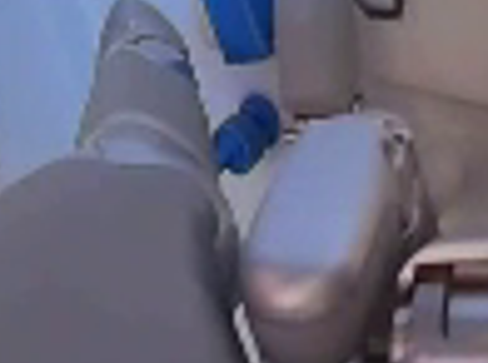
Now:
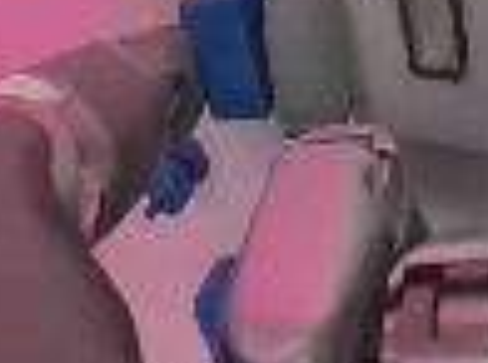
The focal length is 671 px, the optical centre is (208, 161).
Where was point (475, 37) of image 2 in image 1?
out of view
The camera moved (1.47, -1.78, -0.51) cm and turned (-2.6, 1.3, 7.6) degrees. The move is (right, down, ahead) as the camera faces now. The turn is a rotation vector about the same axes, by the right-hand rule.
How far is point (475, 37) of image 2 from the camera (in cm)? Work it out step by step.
In image 1: out of view, so can't triangulate
Estimated depth ~ 10.9 cm
